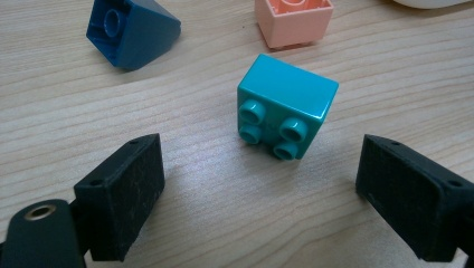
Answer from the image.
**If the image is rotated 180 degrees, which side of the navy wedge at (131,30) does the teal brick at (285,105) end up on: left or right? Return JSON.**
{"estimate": "left"}

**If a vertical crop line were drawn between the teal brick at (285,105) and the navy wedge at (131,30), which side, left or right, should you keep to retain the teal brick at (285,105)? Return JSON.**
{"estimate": "right"}

